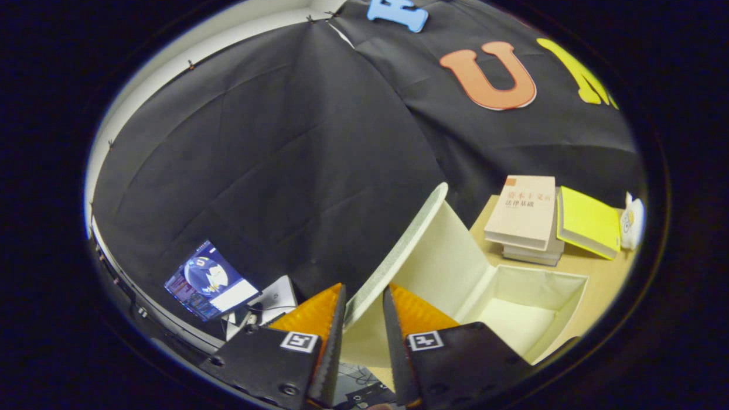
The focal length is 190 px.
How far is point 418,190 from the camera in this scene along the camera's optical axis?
2.564ft

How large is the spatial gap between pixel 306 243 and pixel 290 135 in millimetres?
475

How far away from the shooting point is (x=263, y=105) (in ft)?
1.81

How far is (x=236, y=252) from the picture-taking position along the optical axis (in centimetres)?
62.4

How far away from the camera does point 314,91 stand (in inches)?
23.41

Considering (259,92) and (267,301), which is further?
(267,301)

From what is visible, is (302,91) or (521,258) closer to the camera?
(521,258)

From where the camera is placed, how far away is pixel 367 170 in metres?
0.71

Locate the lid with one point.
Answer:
(396, 255)

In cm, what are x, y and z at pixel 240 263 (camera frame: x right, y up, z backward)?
(-52.6, -28.1, -63.6)

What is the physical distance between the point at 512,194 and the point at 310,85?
827 mm

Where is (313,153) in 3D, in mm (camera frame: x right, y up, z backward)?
(-187, 214, -648)

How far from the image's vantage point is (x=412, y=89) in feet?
2.18

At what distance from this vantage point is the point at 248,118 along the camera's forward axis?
0.54 meters

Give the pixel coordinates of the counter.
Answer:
(600,273)

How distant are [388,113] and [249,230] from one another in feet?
2.52

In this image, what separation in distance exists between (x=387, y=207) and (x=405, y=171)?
7.26 inches

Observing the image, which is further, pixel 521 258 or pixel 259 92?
pixel 259 92

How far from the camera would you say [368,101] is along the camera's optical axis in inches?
25.86

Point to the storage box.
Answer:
(563,311)
